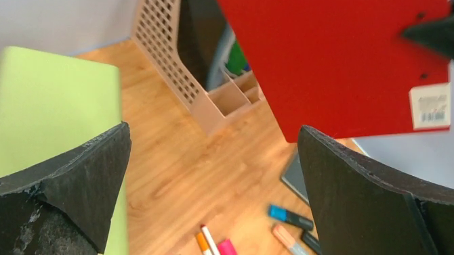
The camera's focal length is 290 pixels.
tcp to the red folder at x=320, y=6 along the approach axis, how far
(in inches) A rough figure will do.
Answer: 8 in
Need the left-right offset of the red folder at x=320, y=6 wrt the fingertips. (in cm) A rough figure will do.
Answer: right: 12 cm
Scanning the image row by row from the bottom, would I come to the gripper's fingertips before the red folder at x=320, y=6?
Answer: yes
